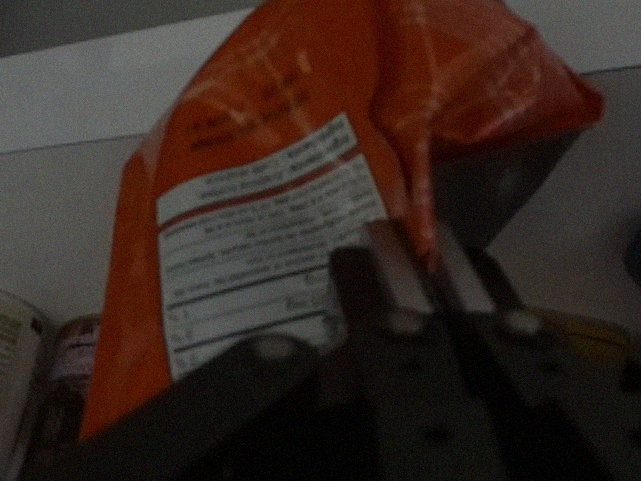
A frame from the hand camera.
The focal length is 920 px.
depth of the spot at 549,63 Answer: Approximately 17.0 cm
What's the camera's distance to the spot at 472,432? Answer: Approximately 10.1 cm
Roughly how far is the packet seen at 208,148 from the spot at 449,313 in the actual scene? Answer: Approximately 6.5 cm
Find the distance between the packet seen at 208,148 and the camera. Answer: Approximately 18.2 cm
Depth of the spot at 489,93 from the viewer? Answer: Approximately 16.3 cm
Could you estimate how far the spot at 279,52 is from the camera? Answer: Approximately 17.9 cm
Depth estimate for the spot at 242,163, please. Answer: Approximately 17.7 cm
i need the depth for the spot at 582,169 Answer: Approximately 22.8 cm
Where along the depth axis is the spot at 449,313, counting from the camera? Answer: Approximately 14.2 cm
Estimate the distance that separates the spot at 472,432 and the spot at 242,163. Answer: Approximately 9.0 cm
